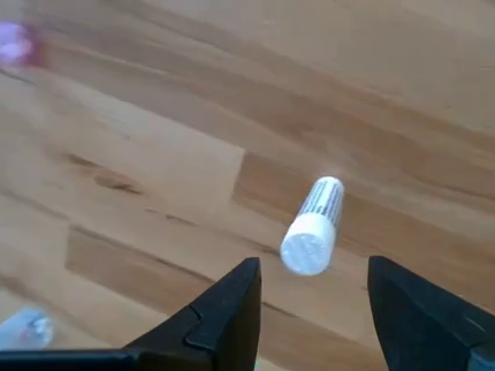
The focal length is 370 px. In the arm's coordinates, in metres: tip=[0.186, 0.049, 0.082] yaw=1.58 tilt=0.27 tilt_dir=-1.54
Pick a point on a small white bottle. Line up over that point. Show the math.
Small white bottle: at (313, 226)
Going straight down, the gripper lands at: (332, 240)
Gap right in the image: about -0.007 m
Gap up in the image: about 0.004 m
Image right, in the arm's axes = (cos(yaw), sin(yaw)) = (cos(1.58), sin(1.58)) = (-0.009, 1.000)
Image up, in the arm's axes = (-sin(yaw), cos(yaw)) = (-1.000, -0.009)
Move = gap right * image right + gap up * image up = -0.007 * (-0.009, 1.000) + 0.004 * (-1.000, -0.009) = (-0.004, -0.007) m
Goal = tip + move = (0.186, 0.049) + (-0.004, -0.007) = (0.182, 0.042) m
Length of the move = sqrt((-0.004)^2 + (-0.007)^2) = 0.008 m
Lined up to begin with (within 0.02 m)? 0.008 < 0.02, so yes
